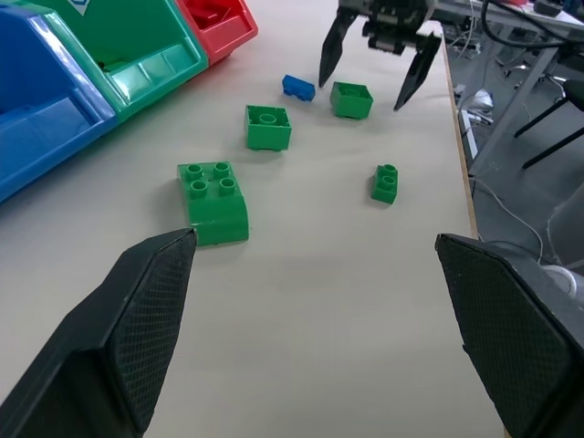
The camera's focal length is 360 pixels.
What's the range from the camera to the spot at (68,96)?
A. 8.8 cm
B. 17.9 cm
B
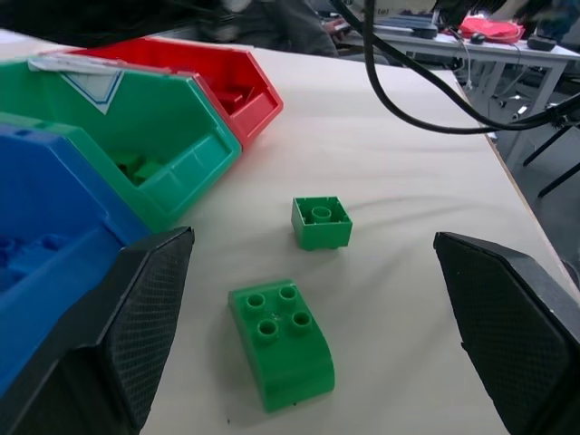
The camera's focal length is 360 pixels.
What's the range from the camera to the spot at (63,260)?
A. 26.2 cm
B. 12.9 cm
B
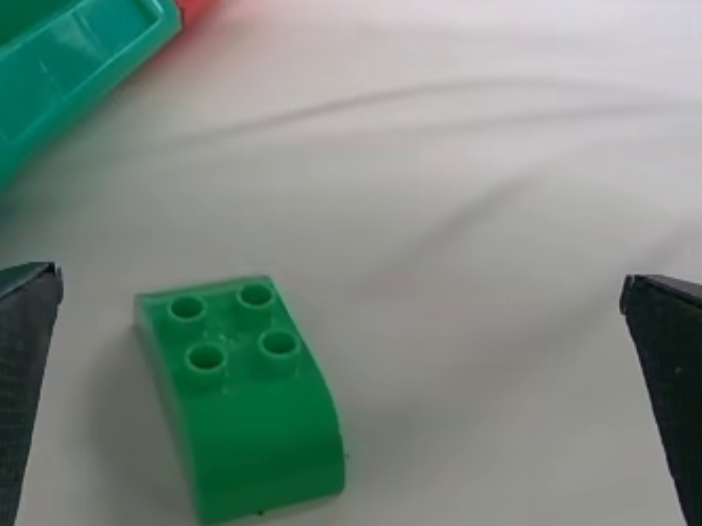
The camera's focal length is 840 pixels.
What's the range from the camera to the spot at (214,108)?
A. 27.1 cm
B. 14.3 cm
A
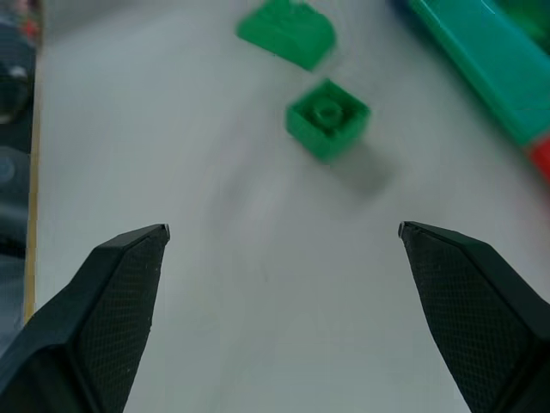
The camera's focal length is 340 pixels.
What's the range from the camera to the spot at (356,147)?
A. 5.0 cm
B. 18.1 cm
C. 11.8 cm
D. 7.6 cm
B
